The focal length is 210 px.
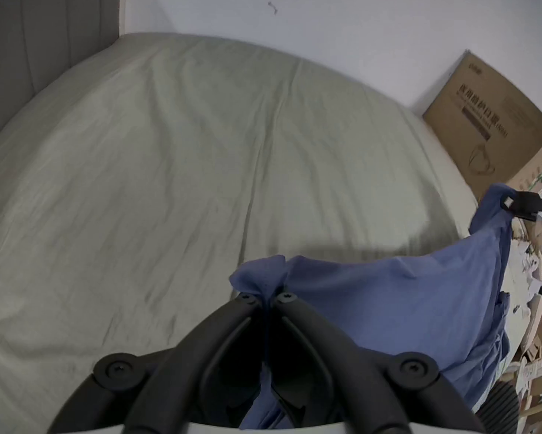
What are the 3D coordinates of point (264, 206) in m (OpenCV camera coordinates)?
(-0.008, -0.013, 0.254)

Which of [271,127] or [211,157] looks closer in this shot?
[211,157]

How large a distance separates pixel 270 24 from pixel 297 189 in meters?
0.73

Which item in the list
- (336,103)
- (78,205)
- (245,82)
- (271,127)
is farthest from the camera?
(336,103)

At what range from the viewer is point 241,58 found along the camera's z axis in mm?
497

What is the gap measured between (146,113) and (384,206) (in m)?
0.43

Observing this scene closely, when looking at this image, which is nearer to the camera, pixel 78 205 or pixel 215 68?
pixel 78 205

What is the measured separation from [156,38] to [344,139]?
2.366 ft

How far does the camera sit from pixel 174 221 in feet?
0.69

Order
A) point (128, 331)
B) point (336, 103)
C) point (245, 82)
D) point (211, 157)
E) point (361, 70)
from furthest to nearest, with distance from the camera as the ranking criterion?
point (361, 70)
point (336, 103)
point (245, 82)
point (211, 157)
point (128, 331)

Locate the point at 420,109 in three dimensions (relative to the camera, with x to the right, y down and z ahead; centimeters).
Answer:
(82.7, -56.4, 85.8)

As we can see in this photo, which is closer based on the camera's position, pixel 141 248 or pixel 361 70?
pixel 141 248

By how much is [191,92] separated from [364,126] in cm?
41.9

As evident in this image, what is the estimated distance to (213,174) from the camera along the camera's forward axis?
0.836 feet

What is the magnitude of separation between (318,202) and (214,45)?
638 millimetres

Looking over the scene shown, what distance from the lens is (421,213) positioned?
362 mm

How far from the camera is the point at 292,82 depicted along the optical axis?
487mm

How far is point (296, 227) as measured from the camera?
0.25 meters

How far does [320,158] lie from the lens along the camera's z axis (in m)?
0.34

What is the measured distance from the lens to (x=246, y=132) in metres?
0.32

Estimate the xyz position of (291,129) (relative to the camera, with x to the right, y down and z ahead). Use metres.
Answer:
(0.038, -0.158, 0.357)

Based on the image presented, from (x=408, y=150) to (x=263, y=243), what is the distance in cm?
53.3

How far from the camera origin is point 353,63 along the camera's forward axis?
2.272 ft
